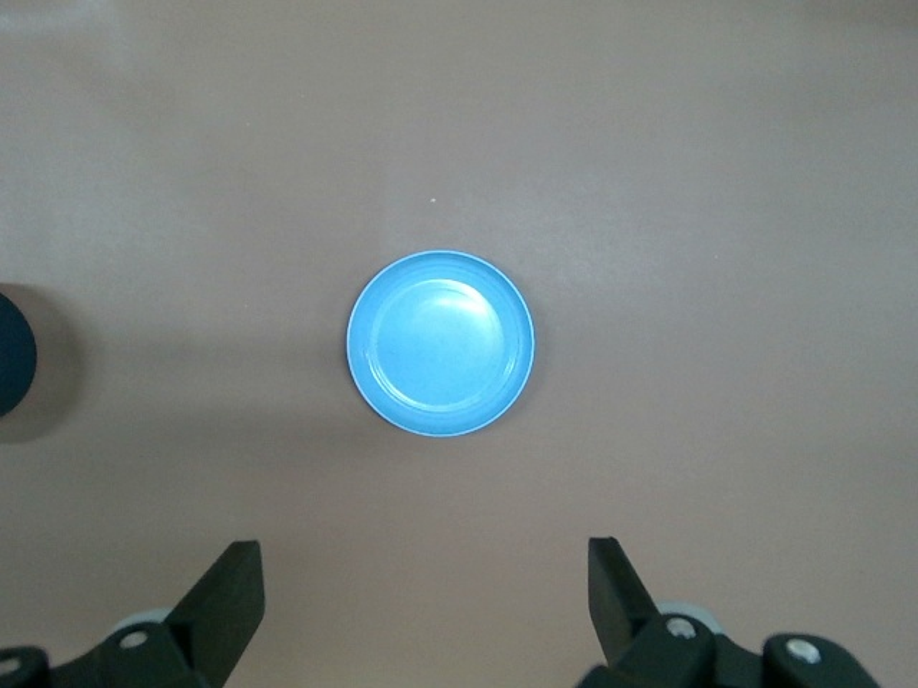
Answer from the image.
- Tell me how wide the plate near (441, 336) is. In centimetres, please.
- around 19.8 cm
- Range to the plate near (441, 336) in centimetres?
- around 60.1 cm
